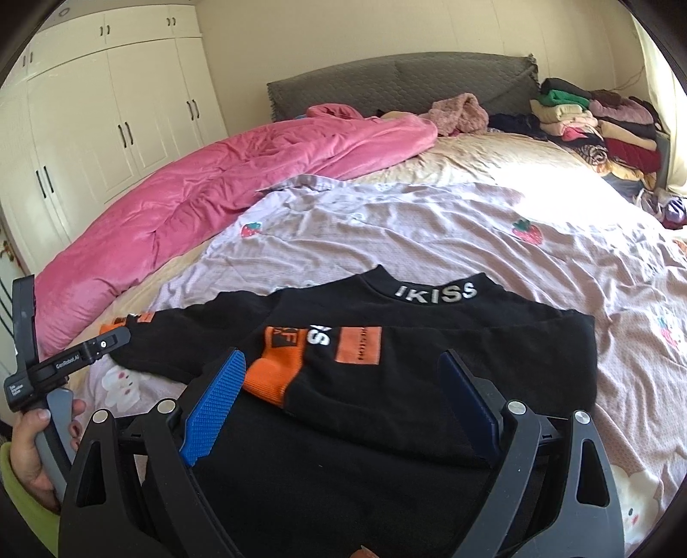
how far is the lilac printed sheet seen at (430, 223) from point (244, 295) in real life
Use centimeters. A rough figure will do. 31 centimeters
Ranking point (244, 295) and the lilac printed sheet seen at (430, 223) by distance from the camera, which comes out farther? the lilac printed sheet seen at (430, 223)
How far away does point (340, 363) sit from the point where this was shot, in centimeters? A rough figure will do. 24 centimeters
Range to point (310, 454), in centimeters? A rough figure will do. 18 centimeters
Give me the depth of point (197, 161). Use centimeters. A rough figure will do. 84 centimeters
